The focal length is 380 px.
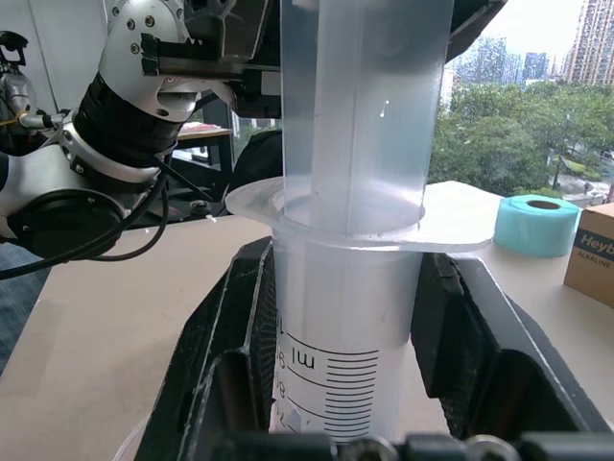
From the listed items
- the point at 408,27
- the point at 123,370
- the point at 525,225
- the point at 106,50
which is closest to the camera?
the point at 408,27

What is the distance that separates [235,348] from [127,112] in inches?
8.27

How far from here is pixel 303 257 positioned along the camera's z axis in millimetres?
75

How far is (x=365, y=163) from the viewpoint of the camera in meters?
0.07

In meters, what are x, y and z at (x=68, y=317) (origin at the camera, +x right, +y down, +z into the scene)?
(-0.219, 0.082, 0.351)

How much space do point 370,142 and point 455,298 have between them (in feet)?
0.10

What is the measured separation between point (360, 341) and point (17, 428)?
27.4 centimetres

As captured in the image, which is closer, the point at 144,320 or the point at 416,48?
the point at 416,48

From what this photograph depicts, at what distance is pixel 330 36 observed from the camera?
6.1cm

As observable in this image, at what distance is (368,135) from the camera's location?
0.07 metres

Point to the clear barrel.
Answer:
[337,355]

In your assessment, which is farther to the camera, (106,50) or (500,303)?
(106,50)

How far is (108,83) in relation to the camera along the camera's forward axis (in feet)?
0.71

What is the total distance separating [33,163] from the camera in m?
0.24

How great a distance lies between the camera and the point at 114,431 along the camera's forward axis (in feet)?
0.77

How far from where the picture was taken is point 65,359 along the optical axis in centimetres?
29.8

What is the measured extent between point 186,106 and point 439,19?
0.20 m

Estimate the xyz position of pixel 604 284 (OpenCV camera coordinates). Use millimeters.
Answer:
(298, 53, 367)
